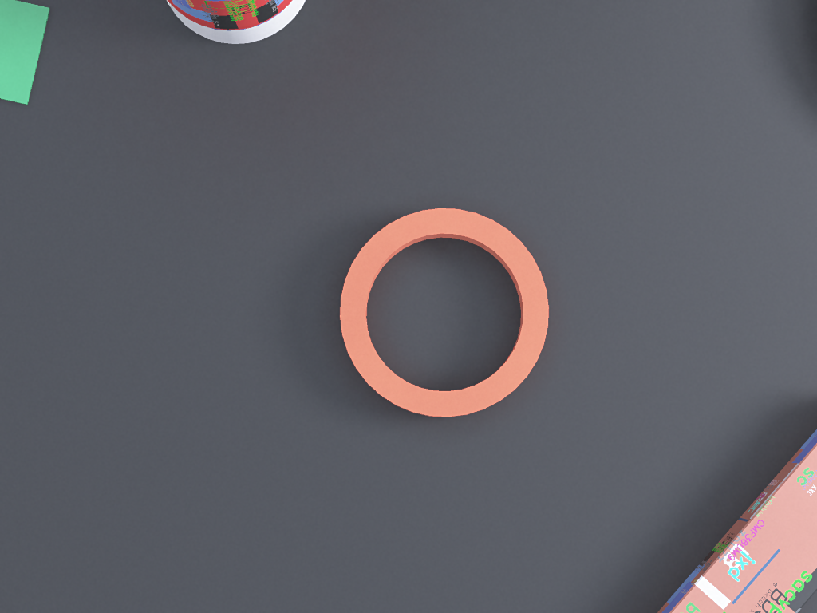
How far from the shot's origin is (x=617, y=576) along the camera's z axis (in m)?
1.183

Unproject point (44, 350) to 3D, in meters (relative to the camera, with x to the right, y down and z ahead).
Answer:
(-0.179, 0.021, 1.189)

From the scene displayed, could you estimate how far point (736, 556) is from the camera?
114.8cm

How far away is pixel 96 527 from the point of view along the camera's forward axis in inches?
46.64

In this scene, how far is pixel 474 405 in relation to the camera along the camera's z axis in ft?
3.818

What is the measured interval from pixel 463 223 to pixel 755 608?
23.0cm

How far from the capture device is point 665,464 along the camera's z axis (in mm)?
1186

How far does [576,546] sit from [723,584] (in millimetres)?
78

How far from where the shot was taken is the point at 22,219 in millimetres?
1193

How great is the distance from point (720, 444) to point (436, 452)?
139 millimetres

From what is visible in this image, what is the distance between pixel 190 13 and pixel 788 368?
1.108ft

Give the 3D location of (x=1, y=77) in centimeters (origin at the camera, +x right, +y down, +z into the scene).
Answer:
(-20.0, -11.3, 119.4)

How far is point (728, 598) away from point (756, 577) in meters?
0.017

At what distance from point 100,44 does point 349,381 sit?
207 millimetres

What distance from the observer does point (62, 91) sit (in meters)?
1.196

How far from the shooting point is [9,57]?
3.920 feet

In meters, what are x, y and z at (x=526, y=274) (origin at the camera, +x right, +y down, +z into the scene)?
(0.057, -0.016, 1.167)

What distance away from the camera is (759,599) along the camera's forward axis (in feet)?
3.762
